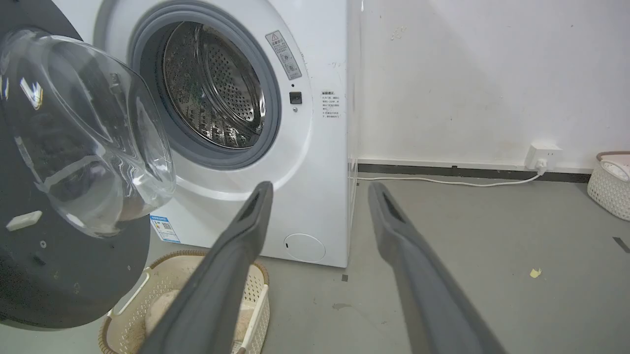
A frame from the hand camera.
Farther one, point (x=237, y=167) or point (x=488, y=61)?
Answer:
point (x=488, y=61)
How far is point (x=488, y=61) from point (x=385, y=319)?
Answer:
33.4 in
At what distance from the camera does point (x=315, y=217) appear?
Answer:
22.6 in
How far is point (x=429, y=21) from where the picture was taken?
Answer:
29.6 in
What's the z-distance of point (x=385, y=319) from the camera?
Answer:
22.1 in
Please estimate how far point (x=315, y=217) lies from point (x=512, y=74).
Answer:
32.0 in
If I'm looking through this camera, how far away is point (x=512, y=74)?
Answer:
30.6 in
